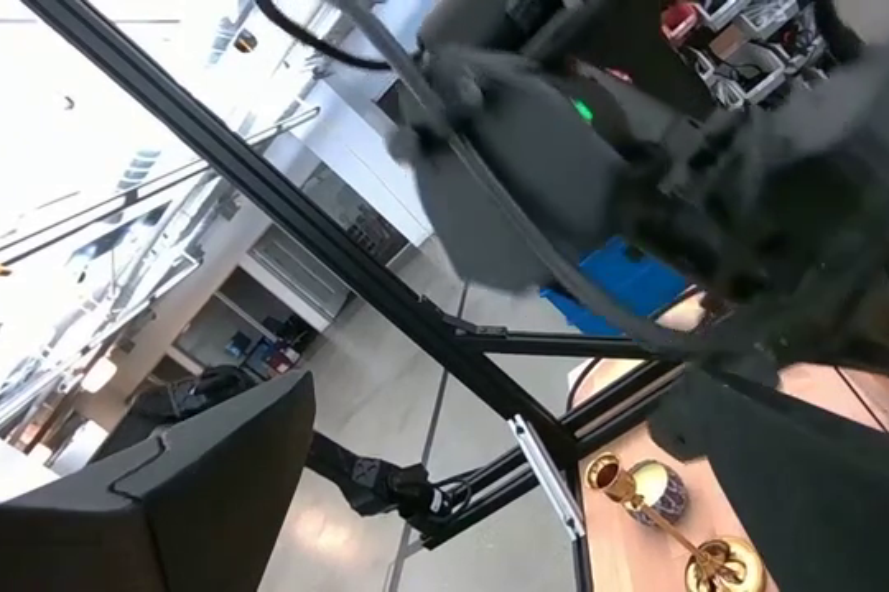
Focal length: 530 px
How would the gripper need to translate, in its own coordinates, for its tips to touch the gold holder near x=723, y=568?
=> right 21.3 centimetres, down 30.3 centimetres and forward 23.2 centimetres
